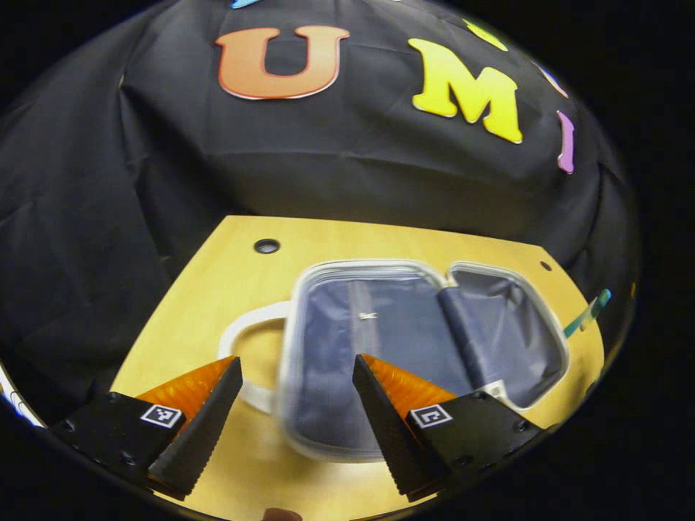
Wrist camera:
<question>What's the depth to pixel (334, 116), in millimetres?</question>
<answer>Roughly 378 millimetres from the viewpoint.</answer>
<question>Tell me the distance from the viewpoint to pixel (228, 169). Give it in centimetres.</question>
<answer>I'd say 40.8 centimetres.</answer>
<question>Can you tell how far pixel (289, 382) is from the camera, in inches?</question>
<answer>5.9 inches from the camera.</answer>
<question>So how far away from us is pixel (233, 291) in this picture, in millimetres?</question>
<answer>I'd estimate 288 millimetres.</answer>
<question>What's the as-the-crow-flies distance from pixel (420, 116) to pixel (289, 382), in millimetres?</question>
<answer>It comes to 552 millimetres.</answer>
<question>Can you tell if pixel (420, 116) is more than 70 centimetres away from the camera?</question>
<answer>no</answer>
